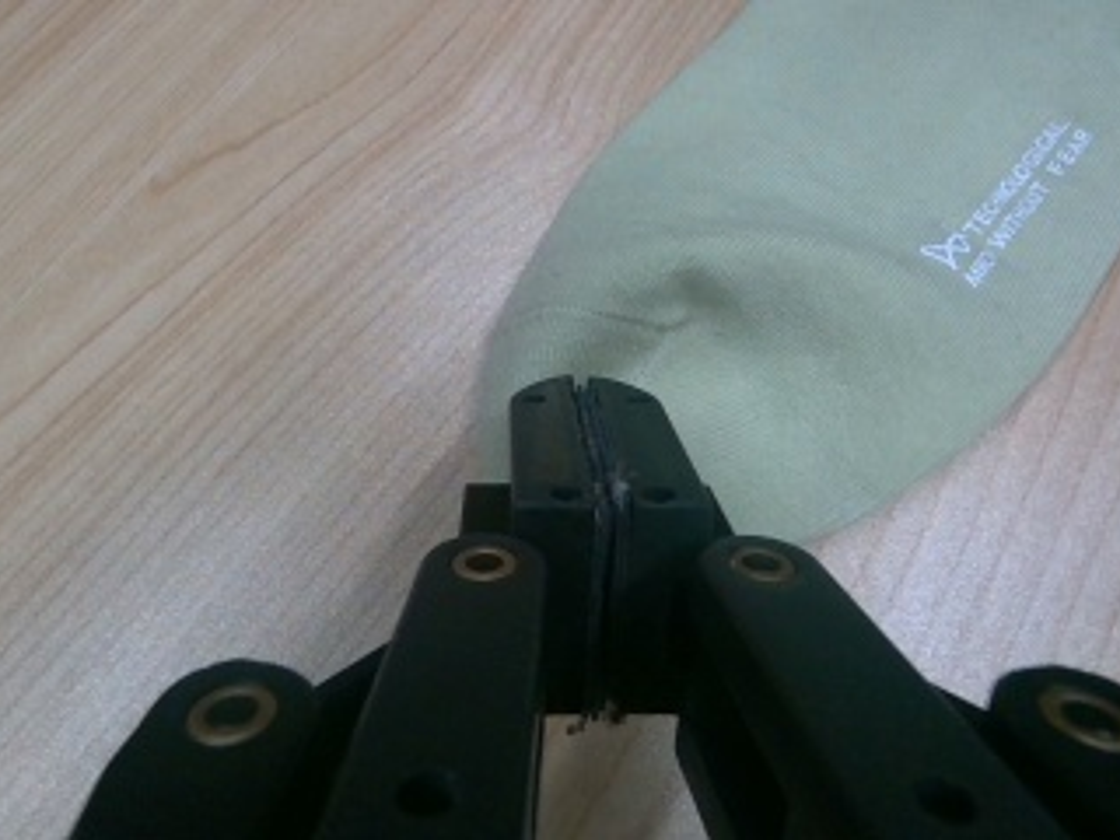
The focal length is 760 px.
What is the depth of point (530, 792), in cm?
4.9
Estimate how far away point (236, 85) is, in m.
0.14
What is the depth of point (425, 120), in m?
0.14
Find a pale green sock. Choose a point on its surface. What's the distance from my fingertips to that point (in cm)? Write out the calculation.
Where the fingertips would meet: pixel (576, 464), depth ≈ 11.2 cm
Pale green sock: pixel (834, 239), depth ≈ 12.2 cm
Forward = object depth − fingertip depth = 12.2 − 11.2 = 1.0 cm
Right of the fingertips ≈ 4.3 cm
Down from the fingertips ≈ -3.6 cm
Distance = √(forward² + right² + down²) = √(1.0² + 4.3² + (-3.6)²) = 5.7 cm
